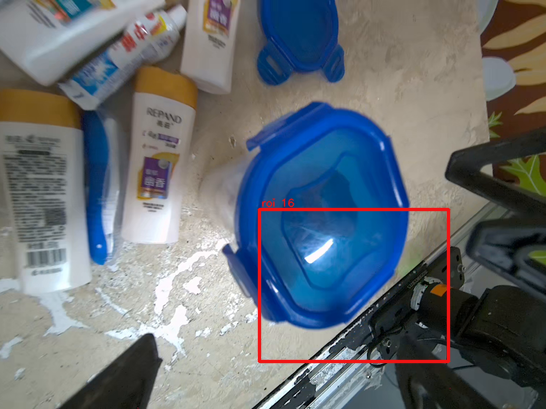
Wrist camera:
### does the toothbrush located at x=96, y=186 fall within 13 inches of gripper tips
yes

